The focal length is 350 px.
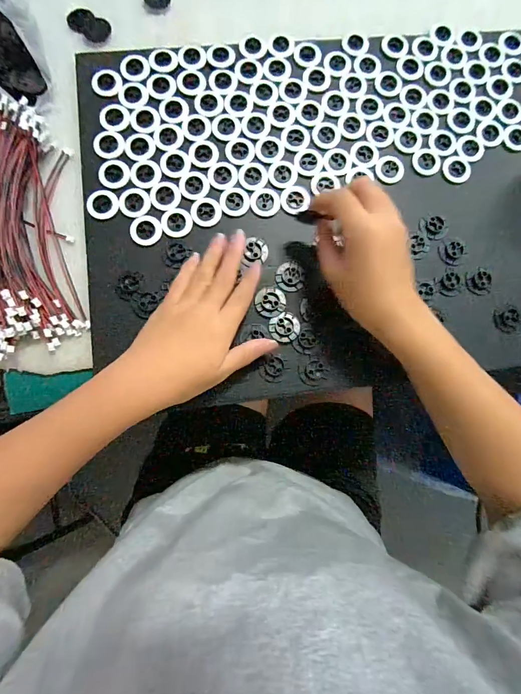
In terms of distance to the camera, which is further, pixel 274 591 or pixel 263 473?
pixel 263 473

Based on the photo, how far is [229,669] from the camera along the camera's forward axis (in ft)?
0.65

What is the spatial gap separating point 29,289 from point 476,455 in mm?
396

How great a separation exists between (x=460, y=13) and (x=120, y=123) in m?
0.38

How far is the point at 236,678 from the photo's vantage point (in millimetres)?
196

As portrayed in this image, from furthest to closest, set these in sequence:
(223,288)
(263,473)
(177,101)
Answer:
(263,473), (177,101), (223,288)

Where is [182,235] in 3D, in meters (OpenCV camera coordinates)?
(-0.072, -0.104, 0.325)

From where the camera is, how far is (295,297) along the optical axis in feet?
1.05

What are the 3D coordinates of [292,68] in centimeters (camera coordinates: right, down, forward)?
(3.2, -28.1, 35.3)

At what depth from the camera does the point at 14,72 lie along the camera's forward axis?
31.7 cm

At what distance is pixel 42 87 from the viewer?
0.33 meters

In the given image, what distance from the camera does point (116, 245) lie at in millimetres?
319

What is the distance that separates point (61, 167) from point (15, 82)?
0.08m

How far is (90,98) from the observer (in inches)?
13.24

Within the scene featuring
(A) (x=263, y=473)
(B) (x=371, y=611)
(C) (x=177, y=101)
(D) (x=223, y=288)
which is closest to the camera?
(B) (x=371, y=611)

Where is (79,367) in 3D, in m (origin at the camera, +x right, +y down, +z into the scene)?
(-0.161, 0.018, 0.311)

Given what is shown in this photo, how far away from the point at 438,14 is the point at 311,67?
0.16 m

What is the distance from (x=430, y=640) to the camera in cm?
20.7

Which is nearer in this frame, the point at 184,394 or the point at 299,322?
the point at 184,394

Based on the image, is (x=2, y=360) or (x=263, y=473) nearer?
(x=2, y=360)

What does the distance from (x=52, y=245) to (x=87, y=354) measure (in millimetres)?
108

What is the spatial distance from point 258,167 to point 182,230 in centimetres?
9.6

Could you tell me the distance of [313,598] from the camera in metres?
0.24
